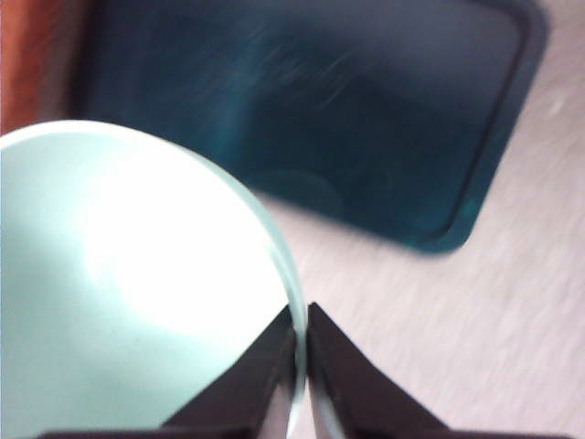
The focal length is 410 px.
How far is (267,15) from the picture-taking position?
0.25 metres

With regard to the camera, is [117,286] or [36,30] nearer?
[117,286]

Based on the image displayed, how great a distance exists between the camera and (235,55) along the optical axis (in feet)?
0.83

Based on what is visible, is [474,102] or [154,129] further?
[154,129]

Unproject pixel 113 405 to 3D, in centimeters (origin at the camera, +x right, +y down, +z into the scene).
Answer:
(-6.5, 6.6, 14.6)

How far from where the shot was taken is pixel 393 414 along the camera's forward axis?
0.227ft

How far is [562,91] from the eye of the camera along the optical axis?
0.23 meters

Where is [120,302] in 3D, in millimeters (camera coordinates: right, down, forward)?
(-68, 32, 158)

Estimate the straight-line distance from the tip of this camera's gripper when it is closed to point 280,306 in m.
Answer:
0.01

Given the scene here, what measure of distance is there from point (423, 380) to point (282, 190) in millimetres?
150

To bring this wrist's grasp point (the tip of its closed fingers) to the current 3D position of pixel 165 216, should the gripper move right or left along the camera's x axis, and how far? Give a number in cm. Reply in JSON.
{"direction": "left", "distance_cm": 4.8}

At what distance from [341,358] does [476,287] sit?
192mm

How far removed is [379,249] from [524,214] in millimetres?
86

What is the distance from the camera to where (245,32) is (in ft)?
0.82

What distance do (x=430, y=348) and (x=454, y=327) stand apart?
0.02 m

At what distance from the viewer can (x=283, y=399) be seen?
94 millimetres

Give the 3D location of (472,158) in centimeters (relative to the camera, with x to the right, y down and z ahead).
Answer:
(10.0, -3.5, 24.1)

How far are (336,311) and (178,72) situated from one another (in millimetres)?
181

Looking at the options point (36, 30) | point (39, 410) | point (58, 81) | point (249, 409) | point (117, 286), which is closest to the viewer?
point (249, 409)

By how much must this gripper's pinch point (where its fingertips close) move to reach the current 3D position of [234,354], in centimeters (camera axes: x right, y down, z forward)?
(-2.3, 1.7, 1.9)

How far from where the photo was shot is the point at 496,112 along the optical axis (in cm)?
23.6

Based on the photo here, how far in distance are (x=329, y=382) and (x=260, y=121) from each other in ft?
0.65

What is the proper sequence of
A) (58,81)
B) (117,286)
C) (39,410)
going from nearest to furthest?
(39,410), (117,286), (58,81)

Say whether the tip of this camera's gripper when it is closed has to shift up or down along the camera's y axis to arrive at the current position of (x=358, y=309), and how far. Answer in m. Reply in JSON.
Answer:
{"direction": "down", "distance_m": 0.029}

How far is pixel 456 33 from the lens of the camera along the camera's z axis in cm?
23.5

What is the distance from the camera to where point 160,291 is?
157 mm
